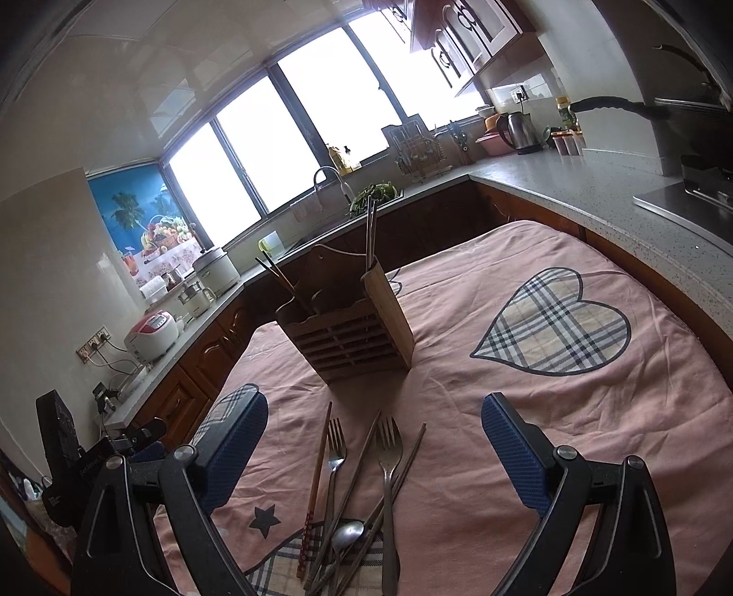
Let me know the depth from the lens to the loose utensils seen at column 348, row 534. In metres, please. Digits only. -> 0.20
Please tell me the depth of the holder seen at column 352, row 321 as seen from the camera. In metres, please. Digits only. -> 0.34
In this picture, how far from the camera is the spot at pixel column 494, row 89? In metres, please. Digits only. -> 1.31
